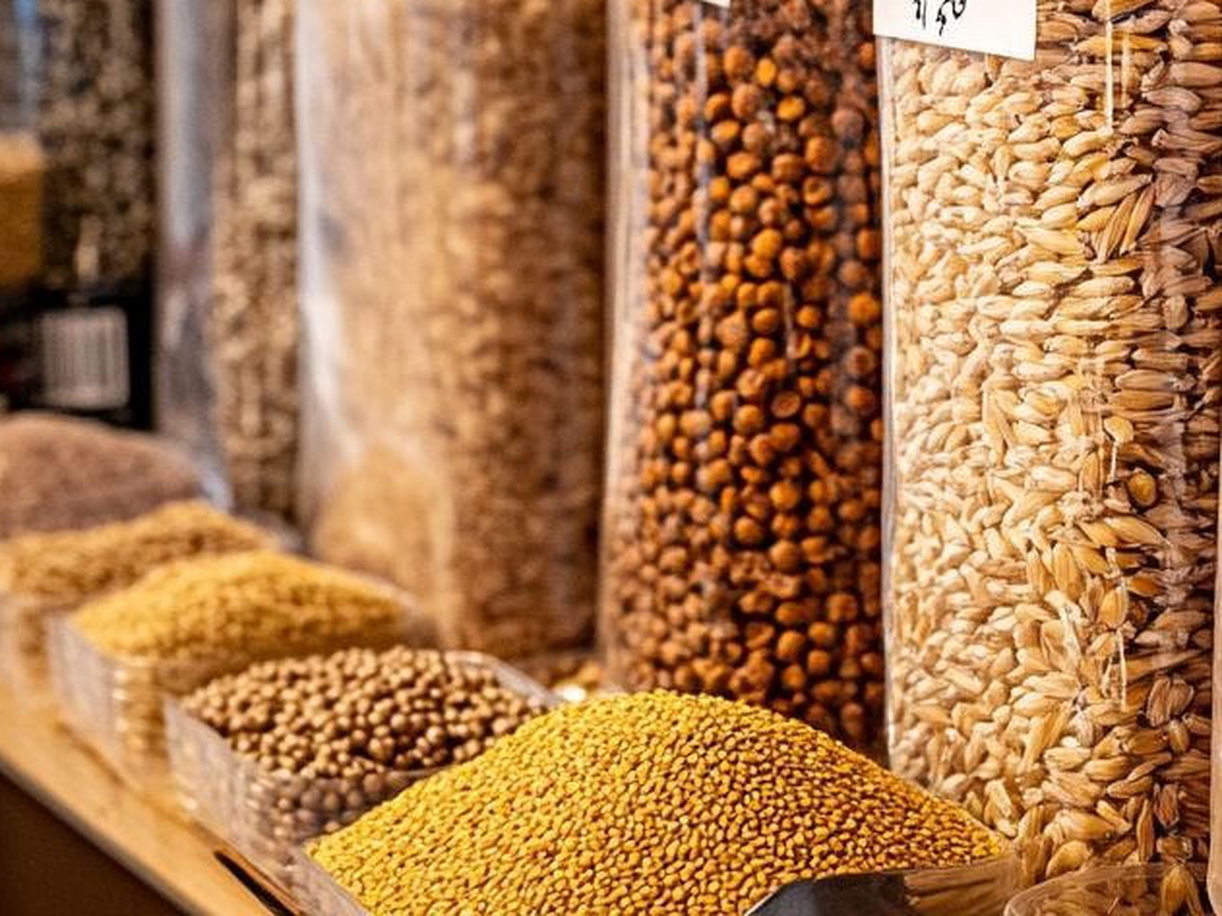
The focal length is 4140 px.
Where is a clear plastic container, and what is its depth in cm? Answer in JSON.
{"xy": [1048, 146], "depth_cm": 80.1}
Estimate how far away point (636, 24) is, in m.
0.94
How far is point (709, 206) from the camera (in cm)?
91.3
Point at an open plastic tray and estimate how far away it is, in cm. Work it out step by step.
Location: (289, 800)
Endpoints: (184, 810), (556, 700)
Apparent size = √((556 - 184)² + (810 - 700)²) = 388 px
Physical size ≈ 8.5 cm
Distance from the camera = focal length · physical size / apparent size = 4140 · 8.5 / 388 = 90.7 cm
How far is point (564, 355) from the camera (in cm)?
101.0
